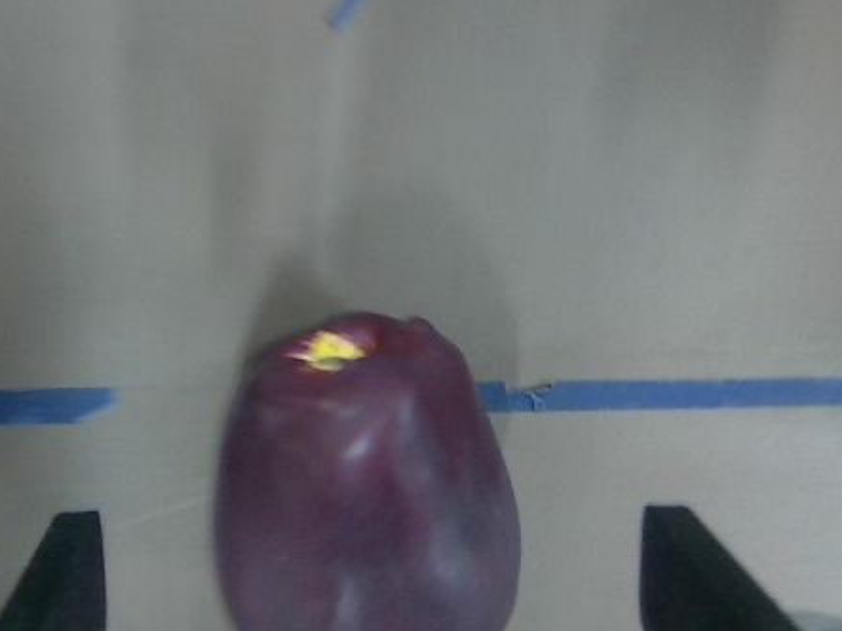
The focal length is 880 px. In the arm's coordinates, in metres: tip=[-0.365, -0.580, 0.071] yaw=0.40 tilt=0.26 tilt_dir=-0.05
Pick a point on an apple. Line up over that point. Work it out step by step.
Apple: at (369, 514)
Where the gripper would land: (335, 470)
Error right in the picture: about 0.006 m
Error up in the picture: about -0.008 m
Picture right, in the arm's axes = (cos(yaw), sin(yaw)) = (cos(0.40), sin(0.40)) = (0.921, 0.389)
Picture up, in the arm's axes = (-sin(yaw), cos(yaw)) = (-0.389, 0.921)
Move = error right * picture right + error up * picture up = 0.006 * (0.921, 0.389) + (-0.008) * (-0.389, 0.921) = (0.009, -0.005) m
New position = tip + move = (-0.365, -0.580) + (0.009, -0.005) = (-0.356, -0.585) m
Length of the move = sqrt(0.009^2 + (-0.005)^2) = 0.010 m
Lined up before the move (within 0.02 m)? 0.010 < 0.02, so yes
